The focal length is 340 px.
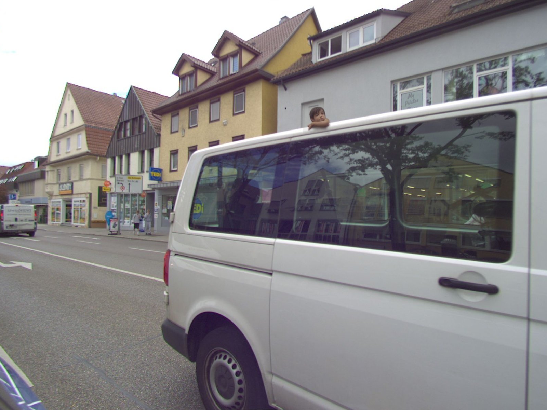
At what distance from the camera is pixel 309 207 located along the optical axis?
1838 millimetres

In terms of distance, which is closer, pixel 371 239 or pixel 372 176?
pixel 372 176

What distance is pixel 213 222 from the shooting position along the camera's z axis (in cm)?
291

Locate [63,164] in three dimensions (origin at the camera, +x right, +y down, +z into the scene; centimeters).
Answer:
(-2321, -436, 3798)

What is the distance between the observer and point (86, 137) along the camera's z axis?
111 ft

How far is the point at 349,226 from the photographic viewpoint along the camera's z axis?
11.6 feet

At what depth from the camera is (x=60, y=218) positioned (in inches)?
1521

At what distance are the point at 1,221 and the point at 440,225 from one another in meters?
24.0

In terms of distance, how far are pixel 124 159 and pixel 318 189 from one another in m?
30.2

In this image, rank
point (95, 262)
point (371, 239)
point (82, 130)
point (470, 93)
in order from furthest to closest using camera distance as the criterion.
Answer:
point (82, 130), point (95, 262), point (371, 239), point (470, 93)

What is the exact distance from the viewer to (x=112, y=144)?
1197 inches

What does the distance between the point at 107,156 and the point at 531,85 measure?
110ft

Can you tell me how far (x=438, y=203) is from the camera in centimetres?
142

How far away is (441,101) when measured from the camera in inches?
51.5

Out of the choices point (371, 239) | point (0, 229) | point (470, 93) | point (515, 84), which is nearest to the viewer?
point (515, 84)

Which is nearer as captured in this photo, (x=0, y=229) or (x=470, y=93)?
(x=470, y=93)

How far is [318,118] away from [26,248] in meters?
16.6

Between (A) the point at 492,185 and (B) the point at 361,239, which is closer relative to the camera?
(A) the point at 492,185

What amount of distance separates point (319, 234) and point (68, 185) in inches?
1573

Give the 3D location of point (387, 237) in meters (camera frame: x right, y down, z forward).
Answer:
(1.11, 0.31, 3.30)

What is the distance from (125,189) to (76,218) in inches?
648

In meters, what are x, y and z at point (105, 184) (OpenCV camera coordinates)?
(-14.73, -1.74, 30.21)

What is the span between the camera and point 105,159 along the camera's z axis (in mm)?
34204
